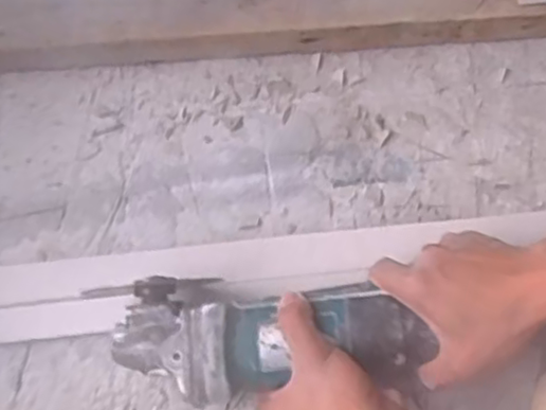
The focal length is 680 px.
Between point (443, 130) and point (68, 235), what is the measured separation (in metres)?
0.337

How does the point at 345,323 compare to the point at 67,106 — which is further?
the point at 67,106

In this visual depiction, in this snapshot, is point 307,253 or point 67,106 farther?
point 67,106

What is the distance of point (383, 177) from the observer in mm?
602

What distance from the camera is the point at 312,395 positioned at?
45.2 cm

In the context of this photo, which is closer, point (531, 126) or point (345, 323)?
point (345, 323)

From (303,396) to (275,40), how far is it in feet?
1.042

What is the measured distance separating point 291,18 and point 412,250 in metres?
0.230

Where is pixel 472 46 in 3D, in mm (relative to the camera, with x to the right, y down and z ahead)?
(190, -151, 623)

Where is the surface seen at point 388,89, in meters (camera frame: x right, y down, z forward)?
(0.108, -0.108, 0.624)

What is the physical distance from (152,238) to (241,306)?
13.1cm

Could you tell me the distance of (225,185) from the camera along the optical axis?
24.26 inches

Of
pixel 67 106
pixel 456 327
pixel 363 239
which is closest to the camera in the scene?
pixel 456 327

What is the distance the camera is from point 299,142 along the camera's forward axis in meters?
0.619

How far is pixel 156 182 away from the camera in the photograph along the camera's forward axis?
24.56 inches

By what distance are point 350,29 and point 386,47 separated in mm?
48

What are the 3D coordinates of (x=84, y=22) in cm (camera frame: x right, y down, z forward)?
(-16.4, -16.2, 63.0)

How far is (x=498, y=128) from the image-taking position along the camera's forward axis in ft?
1.971

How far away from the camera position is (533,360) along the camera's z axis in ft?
1.746

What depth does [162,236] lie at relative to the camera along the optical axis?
0.603 meters

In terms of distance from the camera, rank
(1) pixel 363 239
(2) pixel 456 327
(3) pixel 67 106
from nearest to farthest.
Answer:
(2) pixel 456 327 < (1) pixel 363 239 < (3) pixel 67 106

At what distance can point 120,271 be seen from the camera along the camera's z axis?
58.7 centimetres

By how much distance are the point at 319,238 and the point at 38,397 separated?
0.815 feet
